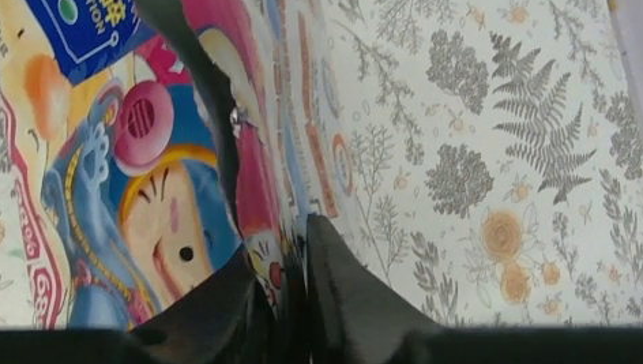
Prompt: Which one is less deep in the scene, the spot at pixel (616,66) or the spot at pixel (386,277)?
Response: the spot at pixel (386,277)

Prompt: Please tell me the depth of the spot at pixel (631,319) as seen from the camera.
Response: 53.6 cm

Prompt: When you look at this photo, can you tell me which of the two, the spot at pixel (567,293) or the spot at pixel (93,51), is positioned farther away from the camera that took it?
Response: the spot at pixel (567,293)

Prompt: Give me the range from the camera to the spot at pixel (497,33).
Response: 50.7 cm

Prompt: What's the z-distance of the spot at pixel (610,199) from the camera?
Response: 54.0 cm

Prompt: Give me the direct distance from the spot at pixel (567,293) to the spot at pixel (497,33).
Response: 23.0 cm

